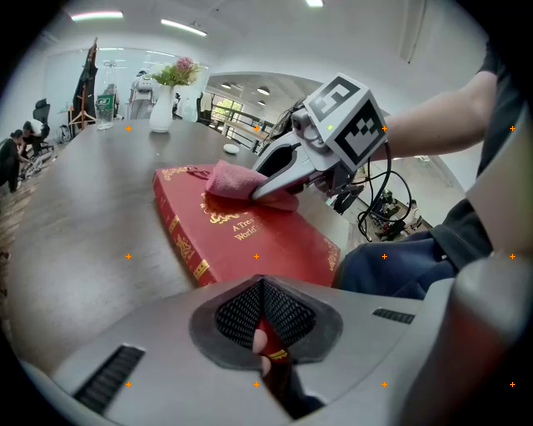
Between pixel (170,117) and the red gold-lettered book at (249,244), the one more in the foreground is the red gold-lettered book at (249,244).
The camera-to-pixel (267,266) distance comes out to one hundred twenty millimetres.
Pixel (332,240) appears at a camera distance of two hundred ninety-six millimetres.
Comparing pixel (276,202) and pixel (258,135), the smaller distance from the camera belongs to pixel (276,202).
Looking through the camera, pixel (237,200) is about one hundred eighty-three millimetres away.
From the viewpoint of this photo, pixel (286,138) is one hundred seventy-five millimetres away.
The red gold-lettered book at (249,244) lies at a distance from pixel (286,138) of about one hundred sixty-three millimetres.
